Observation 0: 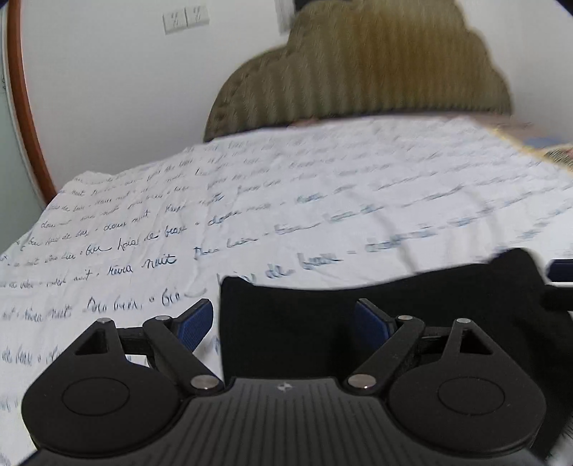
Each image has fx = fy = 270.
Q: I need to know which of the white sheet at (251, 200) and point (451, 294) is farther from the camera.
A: the white sheet at (251, 200)
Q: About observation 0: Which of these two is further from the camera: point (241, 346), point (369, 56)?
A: point (369, 56)
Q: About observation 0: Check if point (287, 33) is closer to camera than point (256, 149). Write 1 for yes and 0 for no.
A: 0
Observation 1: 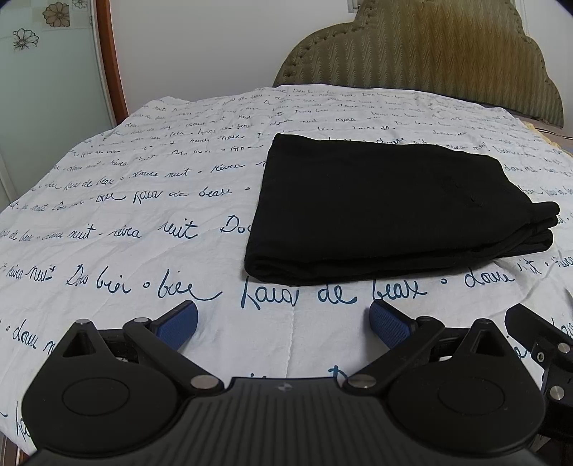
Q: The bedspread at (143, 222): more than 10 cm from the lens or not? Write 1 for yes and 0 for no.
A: 1
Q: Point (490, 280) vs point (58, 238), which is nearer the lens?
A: point (490, 280)
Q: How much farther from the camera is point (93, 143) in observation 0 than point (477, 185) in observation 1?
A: 66.1 cm
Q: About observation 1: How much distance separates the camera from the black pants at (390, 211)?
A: approximately 17.9 cm
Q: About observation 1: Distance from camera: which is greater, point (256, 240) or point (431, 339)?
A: point (256, 240)
